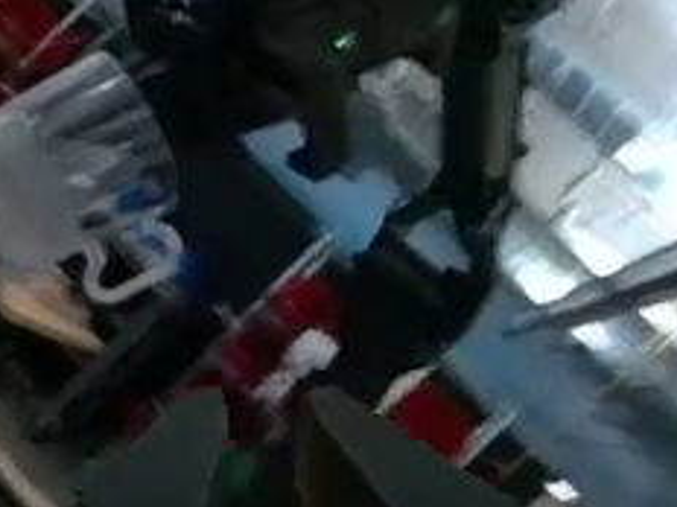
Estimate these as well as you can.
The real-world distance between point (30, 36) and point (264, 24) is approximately 4.08 m.
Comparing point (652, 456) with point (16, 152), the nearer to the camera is point (16, 152).
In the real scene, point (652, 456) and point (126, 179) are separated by 4.67 m, point to point.
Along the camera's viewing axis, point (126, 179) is 0.40 m out.
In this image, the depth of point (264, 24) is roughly 0.42 m.
